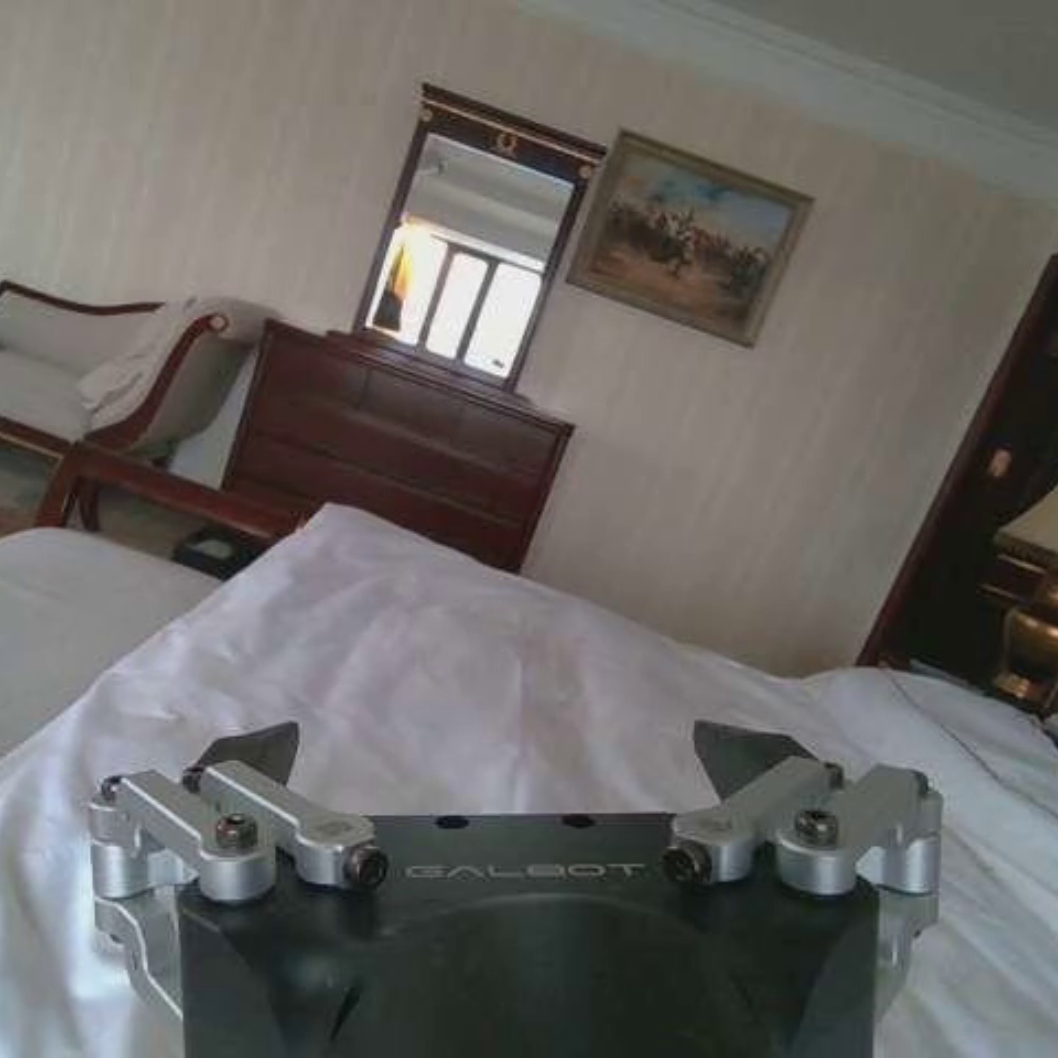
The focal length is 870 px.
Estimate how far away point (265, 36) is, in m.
3.358
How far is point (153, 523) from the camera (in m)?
3.195
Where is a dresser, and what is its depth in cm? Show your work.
Position in the image: (393, 444)
Edges: (248, 398), (550, 489)
Apparent size = √((550 − 248)² + (489 − 398)²) = 315 px
True size ≈ 115.7 cm
Distance from the camera = focal length × true size / apparent size = 870 × 115.7 / 315 = 319.6 cm
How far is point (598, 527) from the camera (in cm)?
370.0
